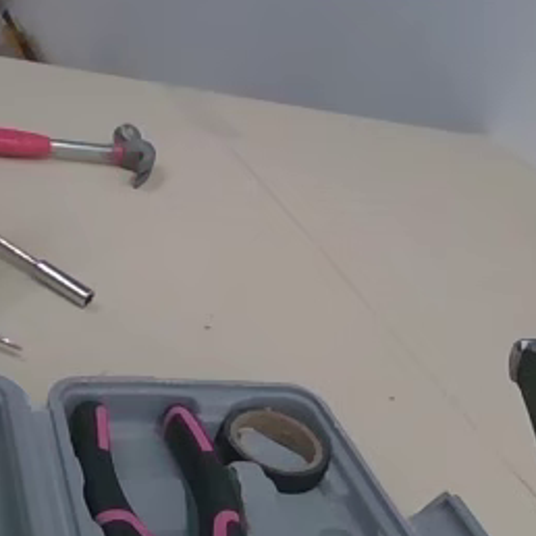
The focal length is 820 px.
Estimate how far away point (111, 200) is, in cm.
51.3
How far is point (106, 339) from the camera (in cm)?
37.0
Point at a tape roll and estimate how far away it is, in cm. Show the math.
Location: (244, 424)
Opposite edges: (232, 415), (321, 479)
Size in pixels = sqrt((321 - 232)^2 + (479 - 415)^2) = 110 px
Physical size ≈ 4.3 cm
Depth = focal length * physical size / size in pixels = 820 * 4.3 / 110 = 32.1 cm
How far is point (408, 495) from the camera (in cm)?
32.8
